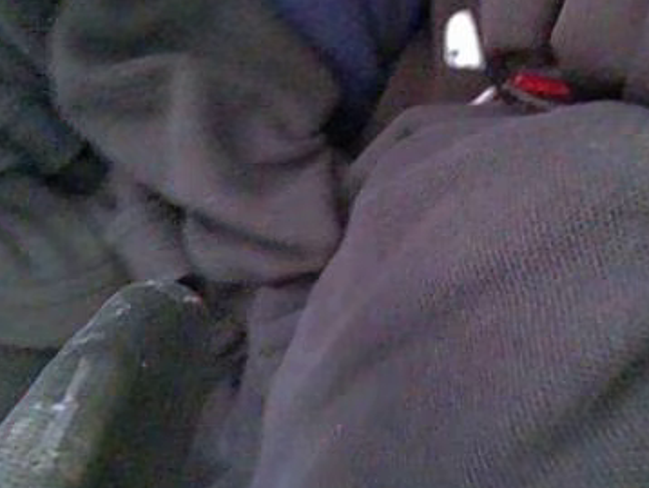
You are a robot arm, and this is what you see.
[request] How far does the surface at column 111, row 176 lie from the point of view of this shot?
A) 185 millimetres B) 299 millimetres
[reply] A)
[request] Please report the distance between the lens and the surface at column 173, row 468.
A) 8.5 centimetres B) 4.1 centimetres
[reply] A)
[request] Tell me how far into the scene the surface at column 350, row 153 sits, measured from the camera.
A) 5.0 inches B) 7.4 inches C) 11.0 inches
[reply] B)
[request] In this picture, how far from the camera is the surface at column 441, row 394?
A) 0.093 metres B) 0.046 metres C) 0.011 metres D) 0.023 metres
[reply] A)
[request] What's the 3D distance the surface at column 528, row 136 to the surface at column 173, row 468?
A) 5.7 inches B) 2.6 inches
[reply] B)
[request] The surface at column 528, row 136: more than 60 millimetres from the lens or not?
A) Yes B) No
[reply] A)
